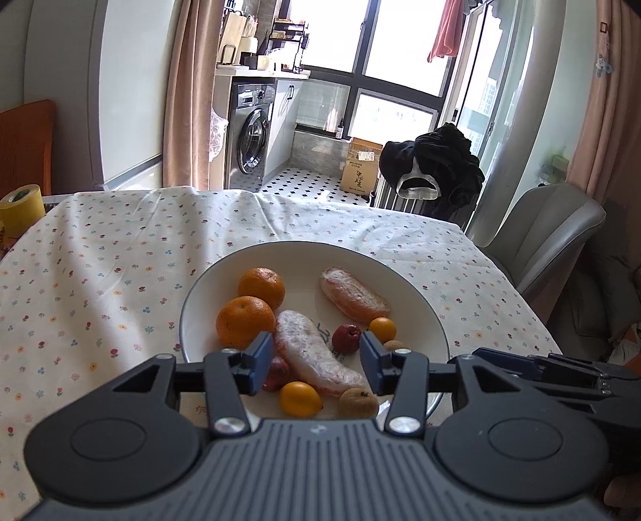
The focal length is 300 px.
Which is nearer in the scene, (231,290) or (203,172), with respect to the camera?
(231,290)

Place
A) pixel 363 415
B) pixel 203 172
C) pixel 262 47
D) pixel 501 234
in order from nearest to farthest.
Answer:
pixel 363 415
pixel 501 234
pixel 203 172
pixel 262 47

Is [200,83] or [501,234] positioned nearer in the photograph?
[200,83]

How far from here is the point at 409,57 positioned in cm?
206.4

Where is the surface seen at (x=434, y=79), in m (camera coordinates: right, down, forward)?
(1.050, -1.681, 2.128)

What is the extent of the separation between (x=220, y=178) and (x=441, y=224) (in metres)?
1.321

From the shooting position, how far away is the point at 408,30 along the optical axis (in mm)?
1887

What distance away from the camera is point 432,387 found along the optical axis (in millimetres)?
92

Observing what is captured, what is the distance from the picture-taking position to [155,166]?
977mm

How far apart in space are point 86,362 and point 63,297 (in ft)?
0.302

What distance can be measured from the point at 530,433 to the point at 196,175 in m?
1.358

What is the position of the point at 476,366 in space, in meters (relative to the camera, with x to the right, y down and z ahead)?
(0.052, 0.033, 0.084)

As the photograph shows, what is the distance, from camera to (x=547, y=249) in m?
0.806

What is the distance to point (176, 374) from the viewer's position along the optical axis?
0.274ft

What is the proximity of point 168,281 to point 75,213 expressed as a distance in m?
0.234

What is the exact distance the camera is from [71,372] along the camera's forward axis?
0.164m

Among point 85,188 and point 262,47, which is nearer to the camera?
point 85,188

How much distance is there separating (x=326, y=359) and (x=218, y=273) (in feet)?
0.376

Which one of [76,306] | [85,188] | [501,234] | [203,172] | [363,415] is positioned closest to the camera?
[363,415]

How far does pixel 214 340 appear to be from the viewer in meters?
0.210

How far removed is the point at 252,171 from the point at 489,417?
6.662ft

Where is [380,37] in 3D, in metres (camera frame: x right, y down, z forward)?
(0.557, -2.022, 2.006)

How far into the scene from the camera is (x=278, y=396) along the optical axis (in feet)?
0.620
